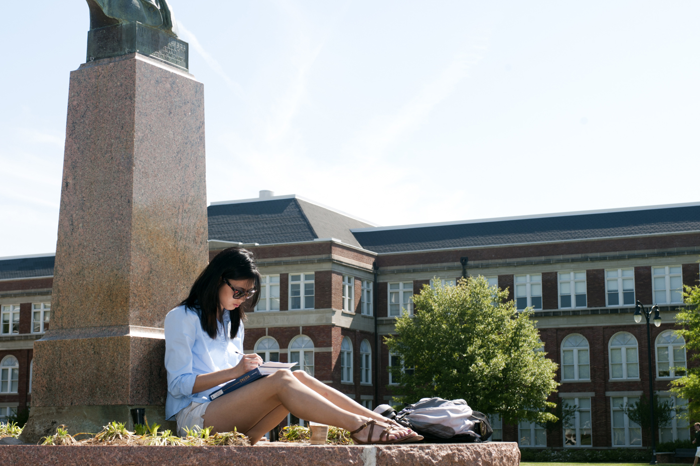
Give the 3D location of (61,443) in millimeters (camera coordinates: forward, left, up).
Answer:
(5192, 1549, -1132)

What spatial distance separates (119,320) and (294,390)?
5.89 ft

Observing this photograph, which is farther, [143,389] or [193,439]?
[143,389]

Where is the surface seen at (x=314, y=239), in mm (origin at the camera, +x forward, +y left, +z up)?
(51122, 1866, -335)

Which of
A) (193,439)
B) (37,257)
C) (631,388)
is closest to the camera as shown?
(193,439)

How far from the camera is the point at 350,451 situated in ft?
16.4

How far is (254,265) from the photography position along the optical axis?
6.33m

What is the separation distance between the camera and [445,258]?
51813 millimetres

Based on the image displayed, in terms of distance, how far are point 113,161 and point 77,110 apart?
60 centimetres

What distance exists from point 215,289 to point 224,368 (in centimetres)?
56

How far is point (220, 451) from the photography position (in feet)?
15.9

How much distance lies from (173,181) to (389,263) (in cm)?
4616

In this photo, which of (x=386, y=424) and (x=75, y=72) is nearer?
(x=386, y=424)

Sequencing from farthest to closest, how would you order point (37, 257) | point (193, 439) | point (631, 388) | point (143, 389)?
point (37, 257), point (631, 388), point (143, 389), point (193, 439)

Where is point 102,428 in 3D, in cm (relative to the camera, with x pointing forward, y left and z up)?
(653, 168, -132)

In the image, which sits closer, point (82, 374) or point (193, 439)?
point (193, 439)

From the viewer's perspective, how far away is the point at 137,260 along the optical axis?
6.89m

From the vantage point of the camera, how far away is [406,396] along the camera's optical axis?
42.5 m

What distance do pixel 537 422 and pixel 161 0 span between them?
38.3 m

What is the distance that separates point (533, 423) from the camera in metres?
48.3

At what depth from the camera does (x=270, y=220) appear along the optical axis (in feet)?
178

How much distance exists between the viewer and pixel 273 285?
5080 cm

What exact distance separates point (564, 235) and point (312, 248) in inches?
531
